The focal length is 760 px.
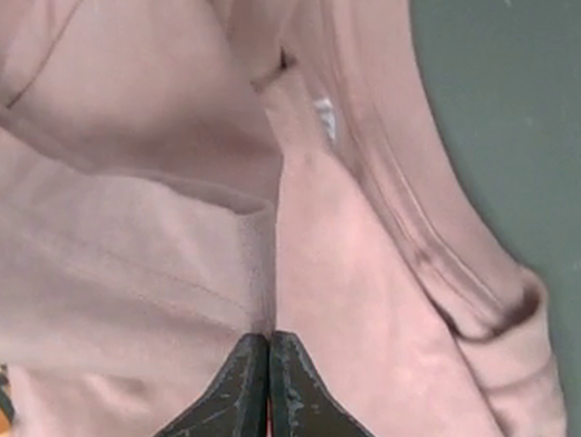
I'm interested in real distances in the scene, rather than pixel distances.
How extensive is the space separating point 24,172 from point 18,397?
129mm

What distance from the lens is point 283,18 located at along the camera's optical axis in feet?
0.85

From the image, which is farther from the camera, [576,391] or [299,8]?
[576,391]

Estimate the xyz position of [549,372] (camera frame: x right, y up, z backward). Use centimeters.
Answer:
(9.4, -5.6, -27.1)

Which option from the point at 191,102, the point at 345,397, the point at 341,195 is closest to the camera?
the point at 191,102

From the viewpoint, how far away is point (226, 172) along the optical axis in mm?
222

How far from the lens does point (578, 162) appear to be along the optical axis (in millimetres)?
263

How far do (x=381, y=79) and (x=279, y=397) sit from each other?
0.18 meters

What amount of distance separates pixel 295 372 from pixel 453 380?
16.9cm

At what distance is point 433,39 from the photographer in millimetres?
260

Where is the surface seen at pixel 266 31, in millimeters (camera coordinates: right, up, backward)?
(-8, 64, -260)

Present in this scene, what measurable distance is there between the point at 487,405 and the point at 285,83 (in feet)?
0.45

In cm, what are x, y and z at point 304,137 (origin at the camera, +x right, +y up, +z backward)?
(0.5, 2.8, -26.0)

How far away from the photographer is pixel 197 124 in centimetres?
22.6

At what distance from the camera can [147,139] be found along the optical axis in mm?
227

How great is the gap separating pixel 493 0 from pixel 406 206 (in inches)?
2.93

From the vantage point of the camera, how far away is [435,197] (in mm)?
266

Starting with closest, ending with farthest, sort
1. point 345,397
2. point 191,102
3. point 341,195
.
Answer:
point 191,102 → point 341,195 → point 345,397

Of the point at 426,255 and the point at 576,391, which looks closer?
the point at 426,255

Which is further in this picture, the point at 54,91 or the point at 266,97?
the point at 266,97

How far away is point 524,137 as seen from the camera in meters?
0.26

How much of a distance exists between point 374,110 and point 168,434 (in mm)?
189

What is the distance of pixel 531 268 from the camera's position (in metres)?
0.28
